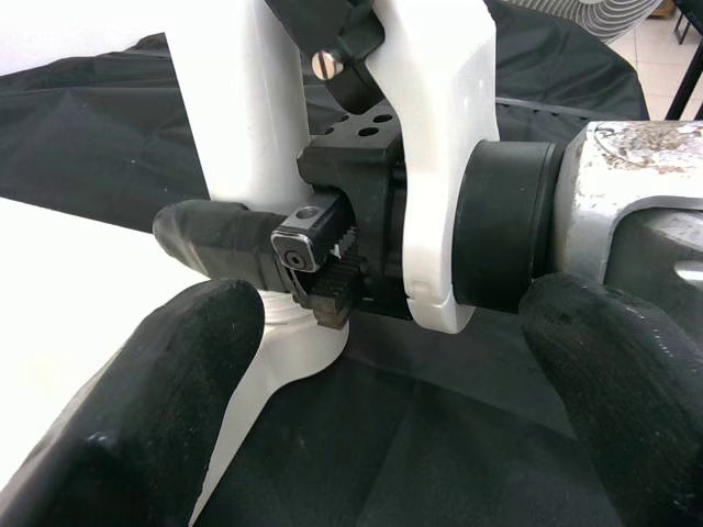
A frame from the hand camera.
**Need depth of point [202, 343] from the camera. Give it in inches.**
Point [202, 343] sits about 2.9 in away.

**Where along the depth axis is point [276, 393], counting from the camera, in inches?**
The depth is 8.1 in.

**How far from the camera would you say point [96, 248] is, in inches?**
Roughly 10.3 in.

